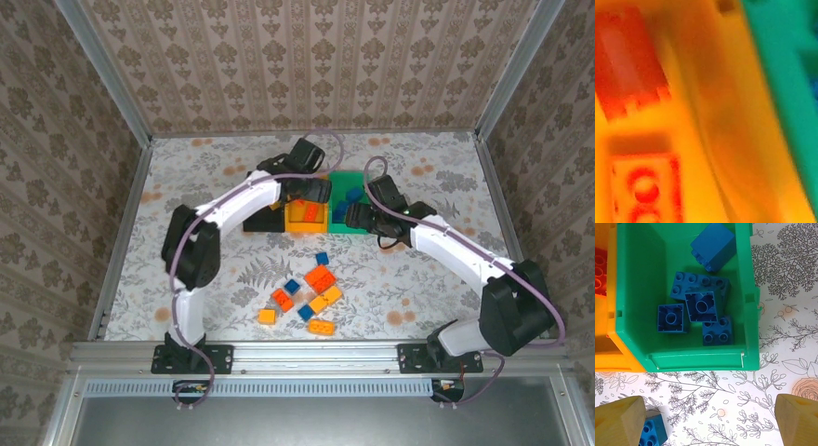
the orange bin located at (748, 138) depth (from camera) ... 5.5 inches.
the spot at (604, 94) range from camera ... 7.1 inches.
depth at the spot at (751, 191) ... 6.2 inches.
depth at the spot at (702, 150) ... 8.2 inches.
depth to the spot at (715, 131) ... 7.0 inches.
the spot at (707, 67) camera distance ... 6.2 inches.
